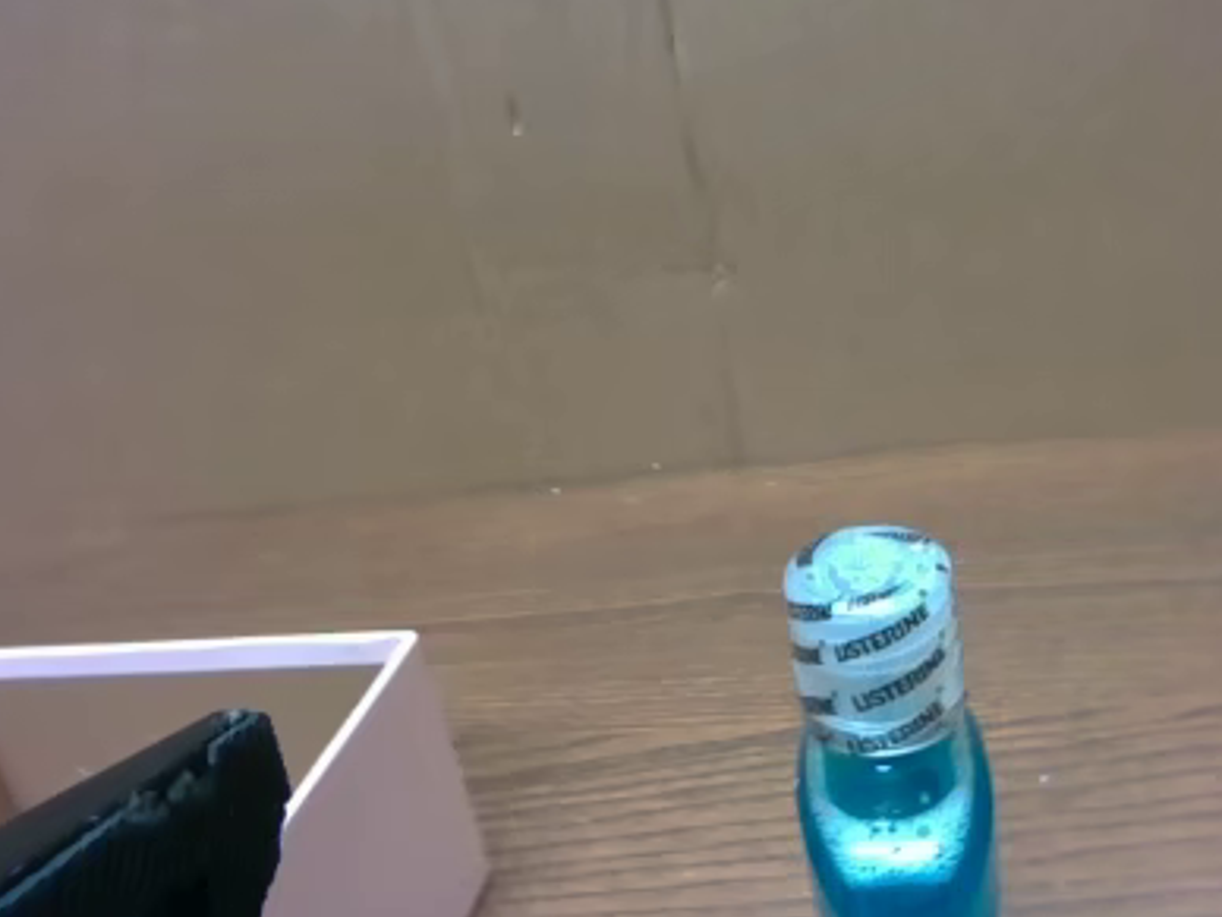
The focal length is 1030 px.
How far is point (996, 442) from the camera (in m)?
0.627
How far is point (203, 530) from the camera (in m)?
0.686
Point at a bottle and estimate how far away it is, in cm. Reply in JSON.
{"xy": [892, 757], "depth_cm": 18.2}
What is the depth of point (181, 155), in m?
0.613
